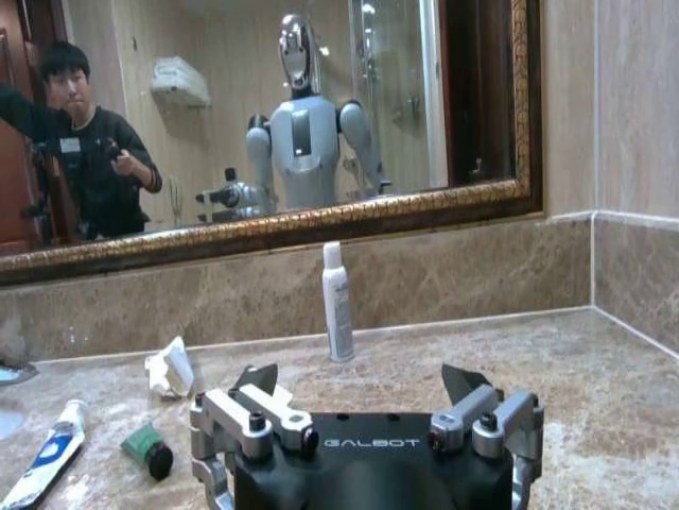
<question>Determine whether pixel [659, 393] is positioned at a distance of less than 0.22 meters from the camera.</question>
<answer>no</answer>
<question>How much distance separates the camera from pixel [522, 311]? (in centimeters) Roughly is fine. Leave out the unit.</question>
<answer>61</answer>
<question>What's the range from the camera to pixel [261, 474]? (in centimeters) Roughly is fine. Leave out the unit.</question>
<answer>11</answer>
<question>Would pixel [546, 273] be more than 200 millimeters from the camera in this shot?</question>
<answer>yes</answer>
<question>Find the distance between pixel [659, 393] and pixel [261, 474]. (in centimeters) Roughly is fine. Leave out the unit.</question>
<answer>45</answer>
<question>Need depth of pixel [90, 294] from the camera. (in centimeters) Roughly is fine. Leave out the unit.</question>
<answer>70</answer>
